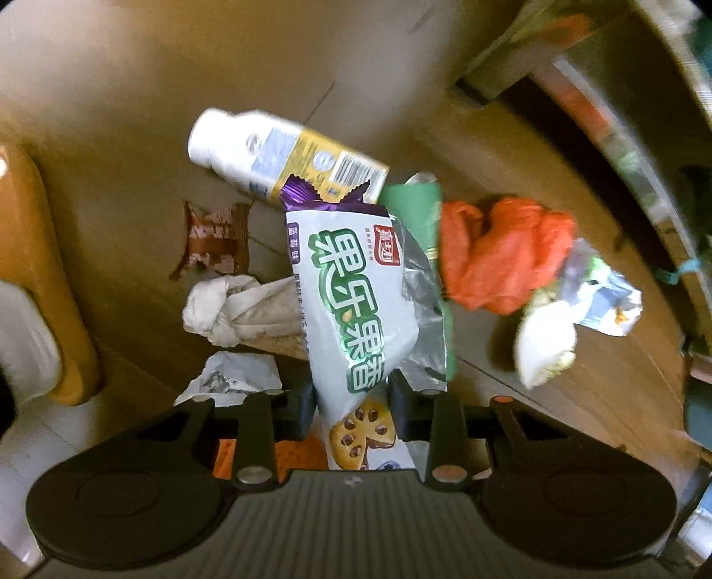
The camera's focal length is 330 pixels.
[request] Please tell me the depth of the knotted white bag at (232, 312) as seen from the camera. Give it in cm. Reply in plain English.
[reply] Looks like 20.1cm.
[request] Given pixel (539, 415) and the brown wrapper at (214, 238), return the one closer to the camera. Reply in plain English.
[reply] Pixel (539, 415) is nearer the lens.
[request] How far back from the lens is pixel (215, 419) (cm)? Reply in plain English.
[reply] Depth: 8.7cm.
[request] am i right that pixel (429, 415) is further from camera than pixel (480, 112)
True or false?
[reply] false
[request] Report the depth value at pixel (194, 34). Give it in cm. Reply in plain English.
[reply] Close to 19.4cm.
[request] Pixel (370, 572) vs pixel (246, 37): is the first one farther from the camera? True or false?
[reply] false
